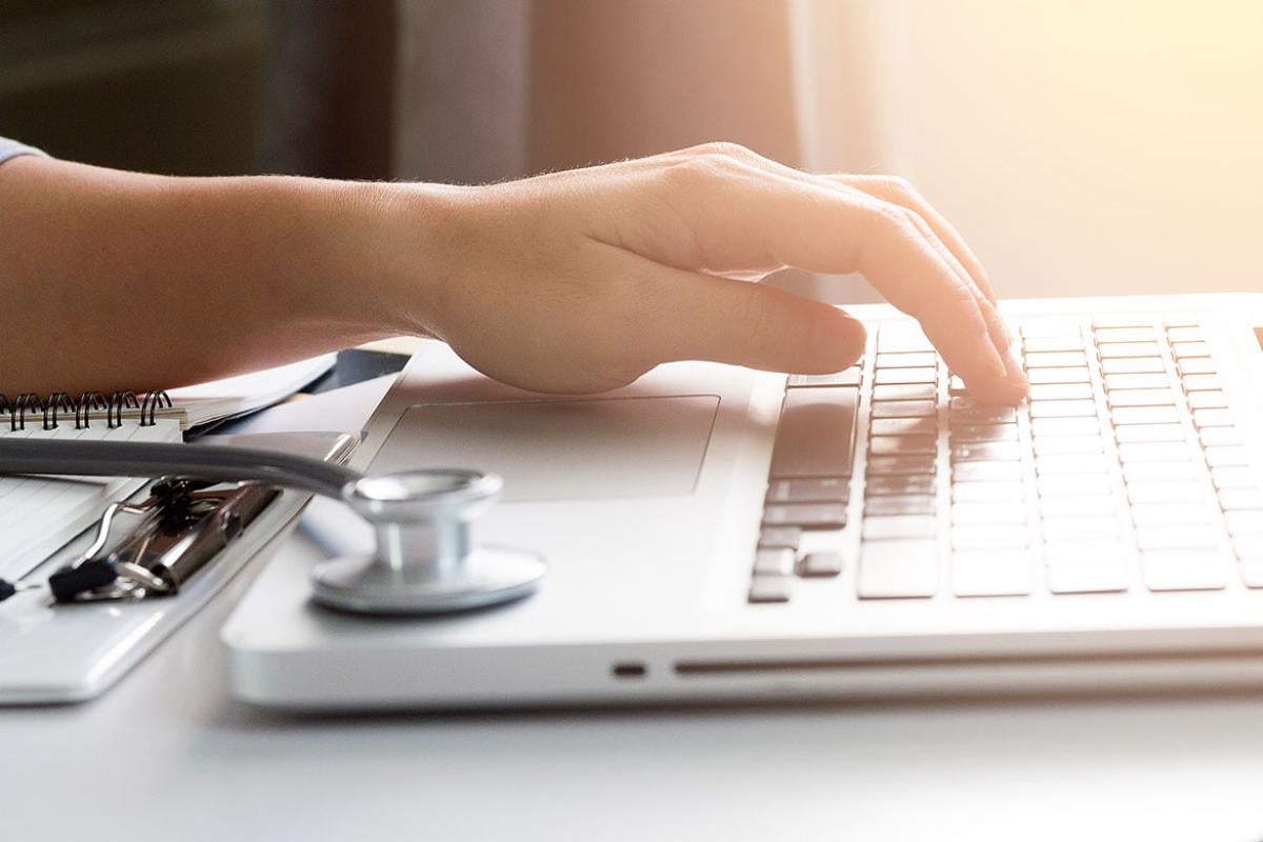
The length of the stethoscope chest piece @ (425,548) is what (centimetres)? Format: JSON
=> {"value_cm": 4.4}
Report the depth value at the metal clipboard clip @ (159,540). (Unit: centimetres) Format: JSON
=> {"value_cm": 47.0}
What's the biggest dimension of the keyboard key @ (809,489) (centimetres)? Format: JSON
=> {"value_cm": 1.8}
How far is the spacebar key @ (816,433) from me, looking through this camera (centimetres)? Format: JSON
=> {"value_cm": 49.9}
